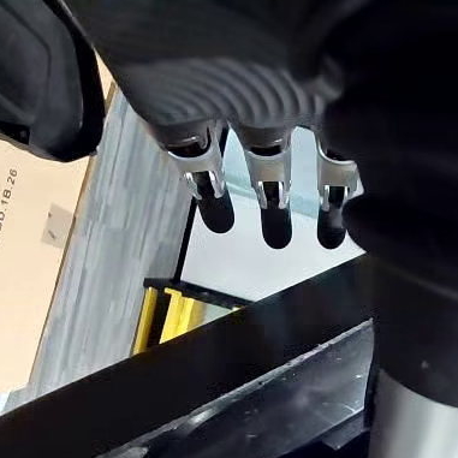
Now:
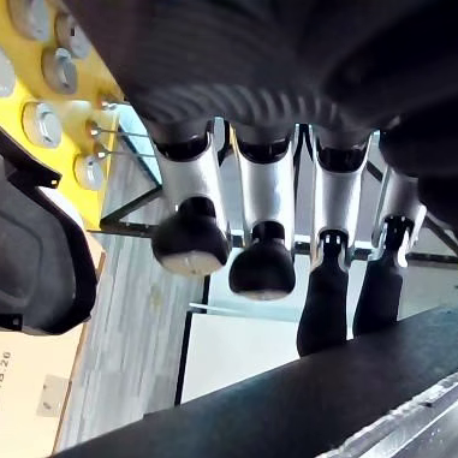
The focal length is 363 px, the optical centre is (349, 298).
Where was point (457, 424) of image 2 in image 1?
hidden
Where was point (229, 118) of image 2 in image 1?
on the gripper
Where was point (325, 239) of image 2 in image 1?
moved
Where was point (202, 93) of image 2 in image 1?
on the gripper
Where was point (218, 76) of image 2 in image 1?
on the gripper
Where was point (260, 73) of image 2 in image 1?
on the gripper
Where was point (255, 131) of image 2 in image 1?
on the gripper
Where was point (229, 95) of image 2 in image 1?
on the gripper
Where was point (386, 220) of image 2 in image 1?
moved
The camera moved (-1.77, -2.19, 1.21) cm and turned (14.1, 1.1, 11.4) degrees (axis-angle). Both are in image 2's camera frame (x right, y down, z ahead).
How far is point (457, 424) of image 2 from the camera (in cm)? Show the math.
Match in image 1: hidden, so can't triangulate
Depth ≈ 16.8 cm
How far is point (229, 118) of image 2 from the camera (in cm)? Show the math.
Match in image 1: it moves with the camera, so can't triangulate
Depth ≈ 8.5 cm
